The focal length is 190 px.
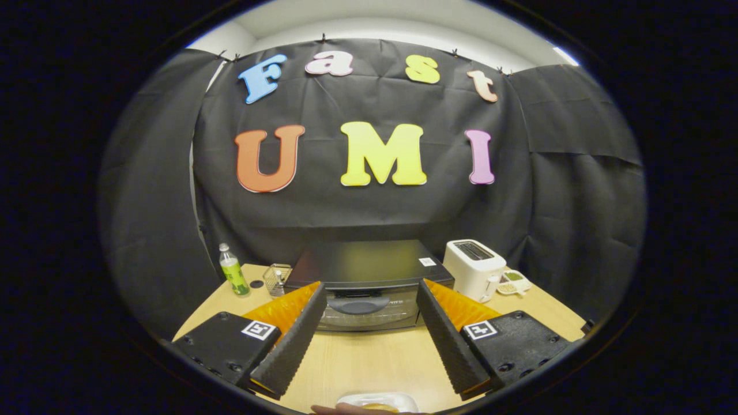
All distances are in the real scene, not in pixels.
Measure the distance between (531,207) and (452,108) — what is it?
0.758m

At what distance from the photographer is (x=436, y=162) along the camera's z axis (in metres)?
0.731

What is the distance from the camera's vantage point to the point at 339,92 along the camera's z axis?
64.9 cm

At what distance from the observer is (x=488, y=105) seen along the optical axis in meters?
0.715

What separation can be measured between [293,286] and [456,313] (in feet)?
0.965

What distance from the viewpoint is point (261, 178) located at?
0.642 metres

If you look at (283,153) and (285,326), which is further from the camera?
(283,153)

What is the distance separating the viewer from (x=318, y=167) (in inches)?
26.61

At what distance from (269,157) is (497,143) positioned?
41.71 inches

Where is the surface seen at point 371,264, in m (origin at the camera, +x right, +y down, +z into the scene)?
(-0.005, 0.121, 0.386)

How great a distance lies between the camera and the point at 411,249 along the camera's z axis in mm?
458

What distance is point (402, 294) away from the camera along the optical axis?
31.9 centimetres

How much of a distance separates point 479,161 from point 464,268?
58.2 centimetres

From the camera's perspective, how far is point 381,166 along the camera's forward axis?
71.0cm

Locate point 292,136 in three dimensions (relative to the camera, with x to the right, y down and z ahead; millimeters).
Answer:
(-323, -358, 645)

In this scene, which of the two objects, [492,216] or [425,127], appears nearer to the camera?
[425,127]

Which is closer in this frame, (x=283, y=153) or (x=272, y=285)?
(x=272, y=285)
